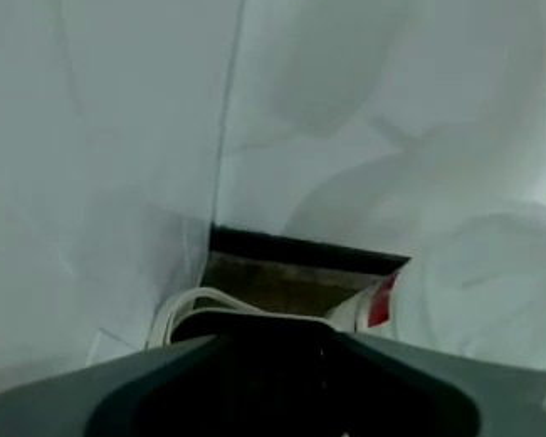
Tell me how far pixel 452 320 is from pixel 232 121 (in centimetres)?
33.9

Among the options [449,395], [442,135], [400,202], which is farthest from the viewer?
[400,202]

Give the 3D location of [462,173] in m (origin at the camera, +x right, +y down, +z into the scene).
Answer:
(0.299, -0.069, 0.340)

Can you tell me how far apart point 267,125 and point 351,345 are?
279 millimetres

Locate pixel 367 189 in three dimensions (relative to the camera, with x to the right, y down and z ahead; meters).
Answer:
(0.150, -0.046, 0.387)

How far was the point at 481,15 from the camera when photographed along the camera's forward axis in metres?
0.167

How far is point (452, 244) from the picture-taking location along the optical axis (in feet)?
0.864

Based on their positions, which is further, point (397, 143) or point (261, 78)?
point (397, 143)

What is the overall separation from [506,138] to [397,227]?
0.248 m

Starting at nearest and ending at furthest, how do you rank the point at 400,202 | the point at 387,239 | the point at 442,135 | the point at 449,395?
the point at 449,395, the point at 442,135, the point at 400,202, the point at 387,239

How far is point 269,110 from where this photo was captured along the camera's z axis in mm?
288

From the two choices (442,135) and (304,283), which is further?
(304,283)

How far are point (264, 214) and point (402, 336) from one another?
29.2 centimetres

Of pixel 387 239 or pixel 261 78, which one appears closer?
pixel 261 78

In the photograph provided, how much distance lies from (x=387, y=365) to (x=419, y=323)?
0.824ft

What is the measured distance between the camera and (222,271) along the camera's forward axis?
0.536m

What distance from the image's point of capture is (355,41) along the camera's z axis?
8.47 inches

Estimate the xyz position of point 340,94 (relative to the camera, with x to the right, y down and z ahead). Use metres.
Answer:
(0.077, -0.141, 0.266)

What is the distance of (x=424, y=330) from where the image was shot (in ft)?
0.809

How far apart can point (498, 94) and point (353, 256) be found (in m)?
0.405

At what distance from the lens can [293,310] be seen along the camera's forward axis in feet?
1.753

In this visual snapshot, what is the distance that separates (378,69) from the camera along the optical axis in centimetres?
23.6

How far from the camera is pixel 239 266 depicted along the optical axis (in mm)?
549
